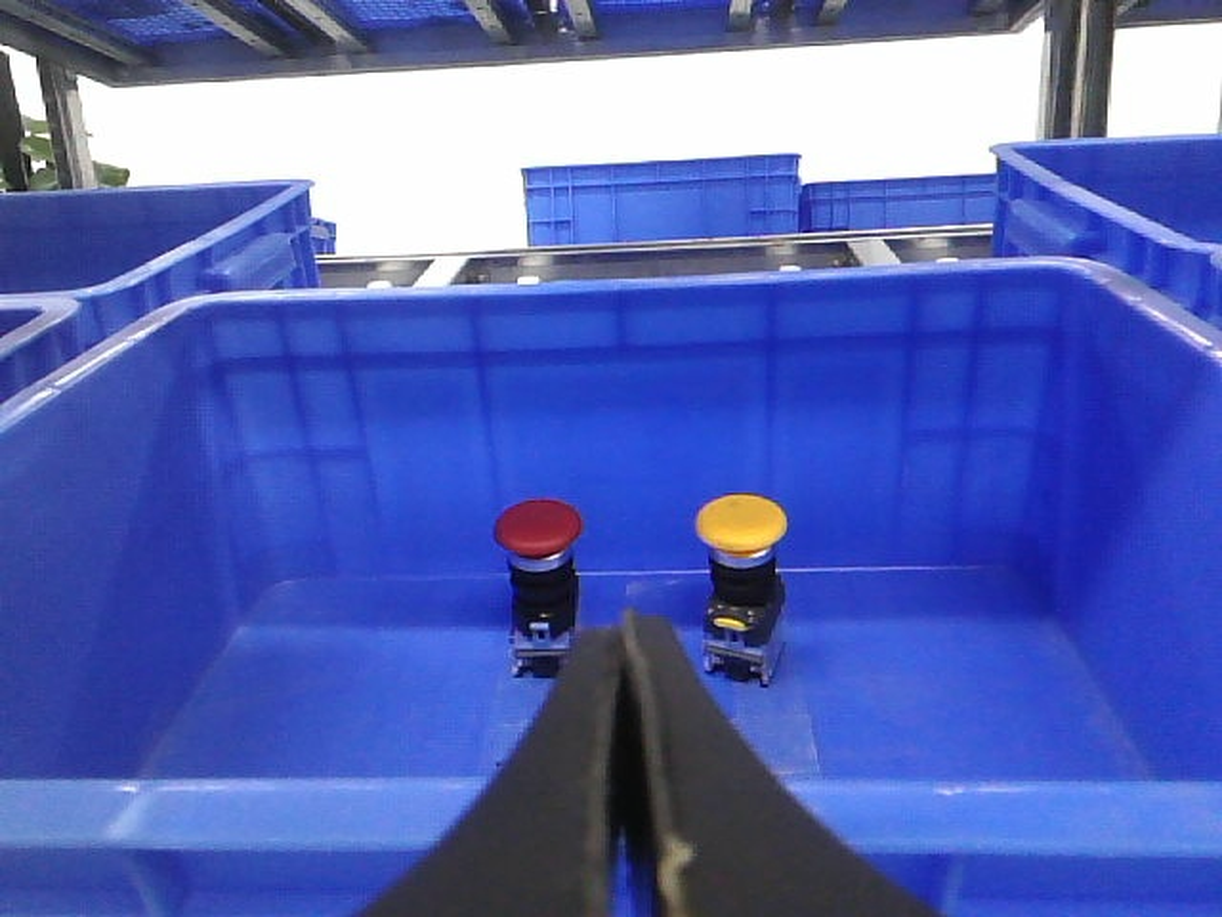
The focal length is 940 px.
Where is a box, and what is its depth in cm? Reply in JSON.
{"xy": [631, 285], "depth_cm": 43.8}
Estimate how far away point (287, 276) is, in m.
0.680
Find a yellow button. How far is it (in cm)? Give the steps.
Position in the image: (741, 520)
Edge pixels: (695, 525), (787, 525)
Size in the image = 787 - 695 = 92 px
Real size ≈ 3.8 cm
Distance from the camera = focal length * real size / size in the image = 940 * 3.8 / 92 = 38.8 cm
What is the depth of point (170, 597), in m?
0.419
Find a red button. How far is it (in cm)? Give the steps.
Position in the image: (537, 530)
Edge pixels: (495, 529), (583, 529)
Size in the image = 583 - 495 = 88 px
Real size ≈ 3.8 cm
Distance from the camera = focal length * real size / size in the image = 940 * 3.8 / 88 = 40.6 cm
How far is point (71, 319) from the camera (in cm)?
44.8
